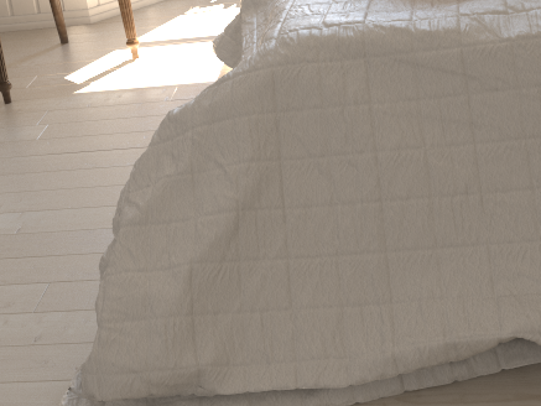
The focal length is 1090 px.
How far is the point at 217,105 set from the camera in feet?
6.20

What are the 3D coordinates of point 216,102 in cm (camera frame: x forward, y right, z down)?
(189, -9, -17)

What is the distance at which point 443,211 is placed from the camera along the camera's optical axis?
6.01ft

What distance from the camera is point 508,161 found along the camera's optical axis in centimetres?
182

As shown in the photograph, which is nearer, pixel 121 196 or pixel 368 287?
pixel 368 287

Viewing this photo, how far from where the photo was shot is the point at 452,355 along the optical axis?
1.77 meters

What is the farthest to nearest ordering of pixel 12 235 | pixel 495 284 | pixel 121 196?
pixel 12 235 → pixel 121 196 → pixel 495 284

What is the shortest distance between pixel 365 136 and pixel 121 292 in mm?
474

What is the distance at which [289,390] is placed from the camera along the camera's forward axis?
1818 millimetres

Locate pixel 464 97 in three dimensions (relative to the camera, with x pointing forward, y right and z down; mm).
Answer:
(1825, 322, -175)

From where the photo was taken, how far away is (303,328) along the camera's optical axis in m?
1.82

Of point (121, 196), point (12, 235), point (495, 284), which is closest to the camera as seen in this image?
point (495, 284)

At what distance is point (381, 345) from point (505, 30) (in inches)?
21.6

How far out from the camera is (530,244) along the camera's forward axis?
5.92ft

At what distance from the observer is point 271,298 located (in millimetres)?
1843

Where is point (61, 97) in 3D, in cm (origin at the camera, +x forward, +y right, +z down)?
(332, -64, -32)

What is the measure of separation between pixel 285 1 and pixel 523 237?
2.20 feet

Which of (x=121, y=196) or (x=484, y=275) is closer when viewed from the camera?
(x=484, y=275)

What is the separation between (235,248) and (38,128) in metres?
1.42

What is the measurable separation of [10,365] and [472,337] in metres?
0.83

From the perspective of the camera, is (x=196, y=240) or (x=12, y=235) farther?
(x=12, y=235)

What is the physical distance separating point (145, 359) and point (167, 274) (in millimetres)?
137

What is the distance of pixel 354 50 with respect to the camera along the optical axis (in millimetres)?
1868
